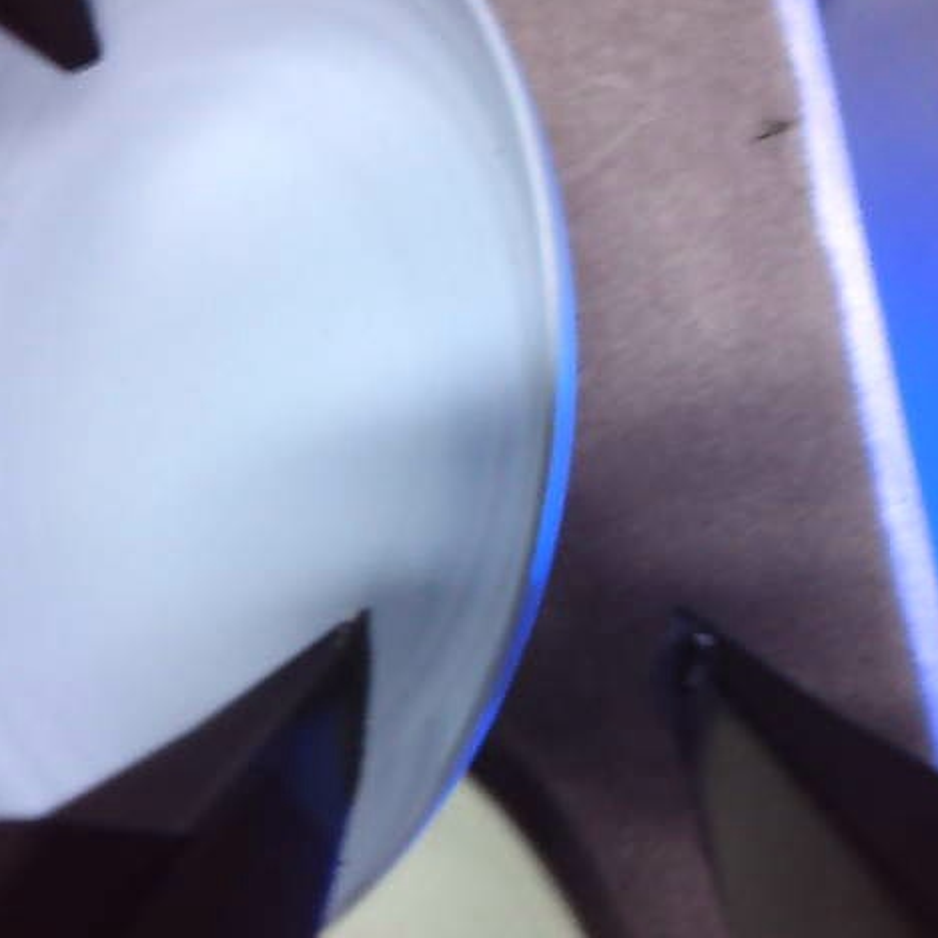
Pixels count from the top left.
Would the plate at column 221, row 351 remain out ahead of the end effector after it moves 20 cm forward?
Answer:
no
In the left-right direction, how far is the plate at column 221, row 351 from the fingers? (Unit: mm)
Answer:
My estimate is 68 mm left.
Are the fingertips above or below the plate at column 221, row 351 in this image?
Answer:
In the image, the fingertips are below the plate at column 221, row 351.
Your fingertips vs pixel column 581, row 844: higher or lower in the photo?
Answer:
The fingertips are higher in the photo.
